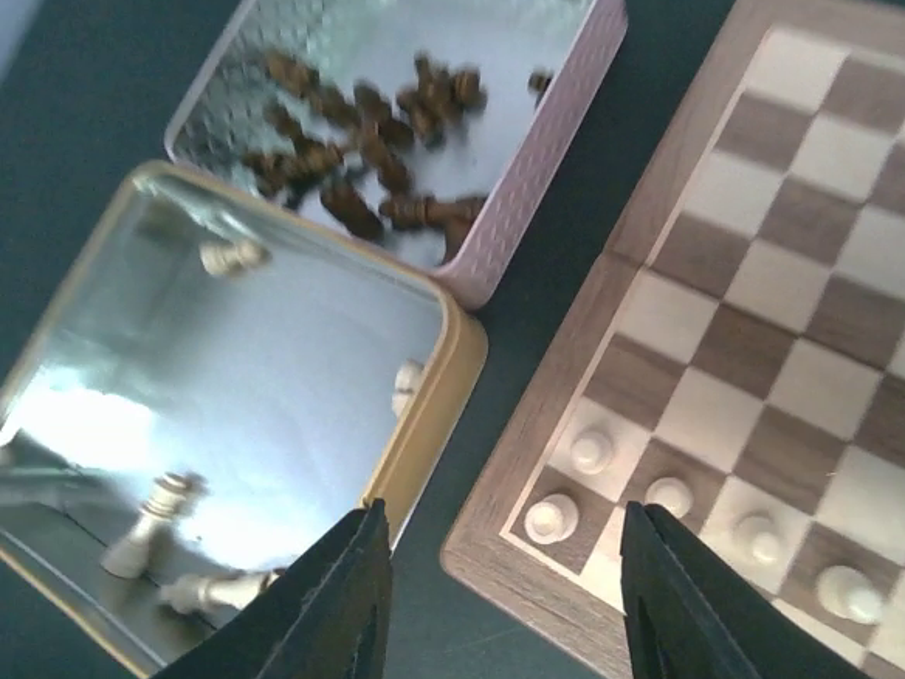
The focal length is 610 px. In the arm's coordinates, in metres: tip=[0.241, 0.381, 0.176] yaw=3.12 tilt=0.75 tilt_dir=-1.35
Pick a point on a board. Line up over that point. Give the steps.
Board: at (786, 358)
Going straight down, the gripper lands at: (587, 513)
Gap right in the picture: about 0.076 m
Gap up in the picture: about 0.055 m
Picture right, in the arm's axes = (cos(yaw), sin(yaw)) = (cos(3.12), sin(3.12)) = (-1.000, 0.022)
Picture up, in the arm's axes = (-sin(yaw), cos(yaw)) = (-0.022, -1.000)
Move = gap right * picture right + gap up * picture up = 0.076 * (-1.000, 0.022) + 0.055 * (-0.022, -1.000) = (-0.077, -0.053) m
Goal = tip + move = (0.241, 0.381) + (-0.077, -0.053) = (0.164, 0.328) m
Length of the move = sqrt((-0.077)^2 + (-0.053)^2) = 0.093 m
Already lined up (within 0.02 m)? 0.093 >= 0.02, so no
